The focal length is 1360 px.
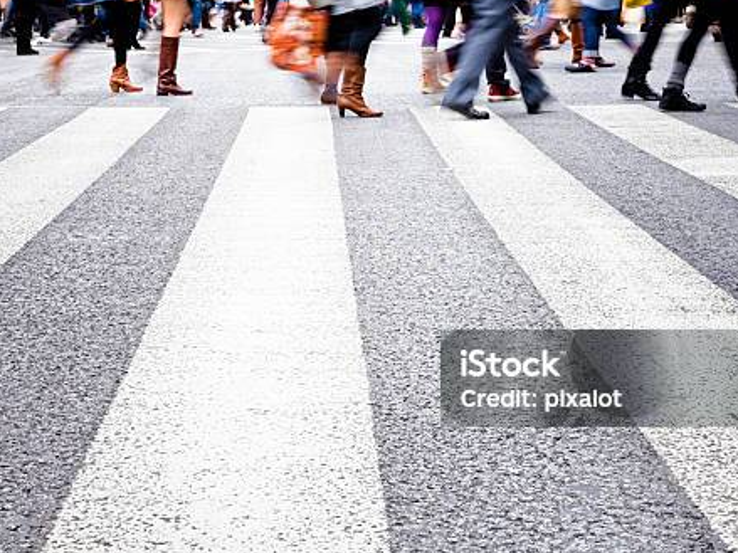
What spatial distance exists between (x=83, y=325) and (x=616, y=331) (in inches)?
59.4

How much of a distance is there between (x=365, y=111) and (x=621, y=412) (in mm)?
6220

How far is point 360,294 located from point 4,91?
8293 mm

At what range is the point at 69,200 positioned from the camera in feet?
19.5

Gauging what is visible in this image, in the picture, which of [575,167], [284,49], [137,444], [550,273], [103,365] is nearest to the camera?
[137,444]

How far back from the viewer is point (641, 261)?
15.4 ft

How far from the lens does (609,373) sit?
132 inches

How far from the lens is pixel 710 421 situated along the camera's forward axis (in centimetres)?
302

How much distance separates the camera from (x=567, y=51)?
17234 millimetres

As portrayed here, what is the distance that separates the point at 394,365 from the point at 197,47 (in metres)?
16.7

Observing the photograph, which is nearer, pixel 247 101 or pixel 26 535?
pixel 26 535

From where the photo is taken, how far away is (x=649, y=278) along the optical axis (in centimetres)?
441

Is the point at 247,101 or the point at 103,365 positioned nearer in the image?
the point at 103,365

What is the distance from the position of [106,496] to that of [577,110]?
7.49 m

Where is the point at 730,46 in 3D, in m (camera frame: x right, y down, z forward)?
(2.51, -1.60, 9.46)

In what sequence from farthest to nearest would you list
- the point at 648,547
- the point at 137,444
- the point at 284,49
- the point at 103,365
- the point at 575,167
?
the point at 284,49 > the point at 575,167 > the point at 103,365 > the point at 137,444 > the point at 648,547

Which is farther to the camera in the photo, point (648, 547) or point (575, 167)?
point (575, 167)

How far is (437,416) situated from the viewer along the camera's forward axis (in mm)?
3070

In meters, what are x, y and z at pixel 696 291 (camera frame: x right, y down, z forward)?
(1.02, 0.05, 4.22)

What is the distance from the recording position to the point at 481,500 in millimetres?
2590

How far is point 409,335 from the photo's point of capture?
148 inches

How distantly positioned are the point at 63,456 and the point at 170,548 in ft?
1.79

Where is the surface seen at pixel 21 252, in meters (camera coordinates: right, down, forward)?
(-1.26, -0.09, 4.90)
